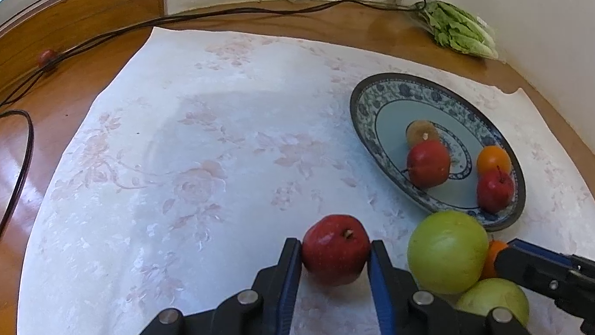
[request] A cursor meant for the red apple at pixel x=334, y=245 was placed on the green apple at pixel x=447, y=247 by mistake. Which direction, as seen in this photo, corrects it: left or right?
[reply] left
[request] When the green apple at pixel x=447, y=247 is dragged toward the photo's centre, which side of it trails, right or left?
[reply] right
